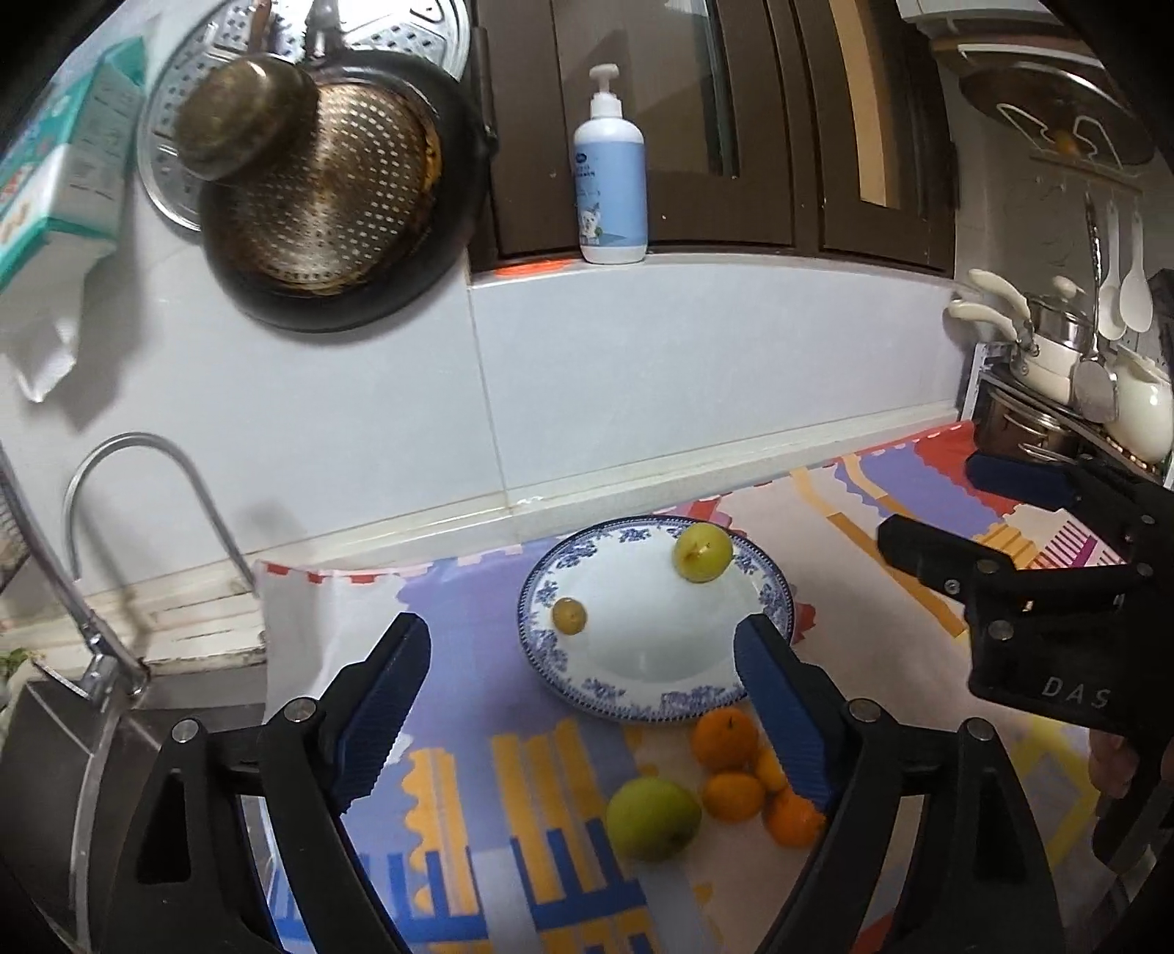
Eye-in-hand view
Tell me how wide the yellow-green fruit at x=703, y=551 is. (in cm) I'd estimate 5.1 centimetres.
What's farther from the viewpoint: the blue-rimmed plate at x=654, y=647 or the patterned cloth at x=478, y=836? My answer is the blue-rimmed plate.
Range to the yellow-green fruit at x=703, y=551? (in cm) The yellow-green fruit at x=703, y=551 sits about 34.6 centimetres away.
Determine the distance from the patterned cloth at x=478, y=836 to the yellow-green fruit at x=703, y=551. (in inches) They're about 10.3 inches apart.
